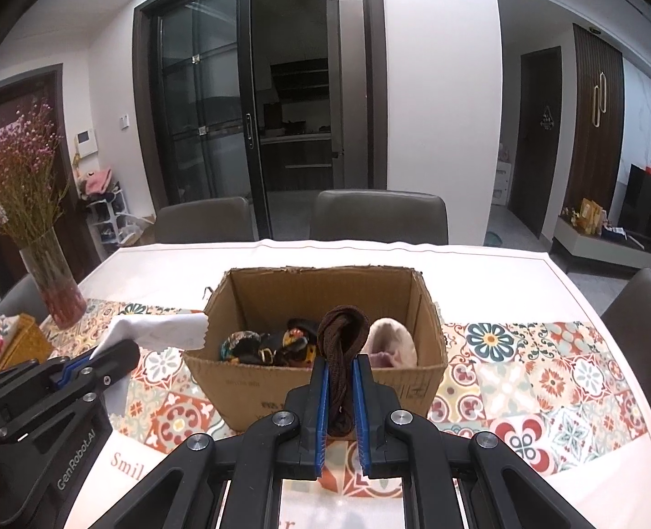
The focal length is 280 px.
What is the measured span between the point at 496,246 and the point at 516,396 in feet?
5.433

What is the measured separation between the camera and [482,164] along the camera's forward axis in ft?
4.104

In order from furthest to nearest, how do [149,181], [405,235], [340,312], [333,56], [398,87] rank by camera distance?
[149,181], [333,56], [398,87], [405,235], [340,312]

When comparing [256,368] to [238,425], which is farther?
[238,425]

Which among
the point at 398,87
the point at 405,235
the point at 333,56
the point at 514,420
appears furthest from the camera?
the point at 333,56

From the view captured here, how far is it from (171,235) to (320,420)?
93.2 cm

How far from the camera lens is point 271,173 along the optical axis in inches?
139.35

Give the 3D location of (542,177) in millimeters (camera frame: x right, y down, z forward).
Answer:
(2264, -996, 2207)

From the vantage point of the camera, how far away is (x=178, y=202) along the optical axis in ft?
6.012

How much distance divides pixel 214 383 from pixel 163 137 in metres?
1.939

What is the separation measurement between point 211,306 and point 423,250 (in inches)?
21.27

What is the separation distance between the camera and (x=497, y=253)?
65.3 centimetres

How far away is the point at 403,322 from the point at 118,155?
2.210 meters

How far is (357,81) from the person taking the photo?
131.8 centimetres

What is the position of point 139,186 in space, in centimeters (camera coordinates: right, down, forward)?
(-134.8, -59.6, 165.7)

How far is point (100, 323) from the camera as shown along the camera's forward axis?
1.649 feet

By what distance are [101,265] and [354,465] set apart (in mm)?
1020

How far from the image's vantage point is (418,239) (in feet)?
2.384

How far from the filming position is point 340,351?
0.109 metres

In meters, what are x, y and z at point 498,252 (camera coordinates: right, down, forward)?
(0.462, -0.041, 0.652)

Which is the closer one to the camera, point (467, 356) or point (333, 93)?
point (467, 356)

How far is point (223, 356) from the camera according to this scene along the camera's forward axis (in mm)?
292
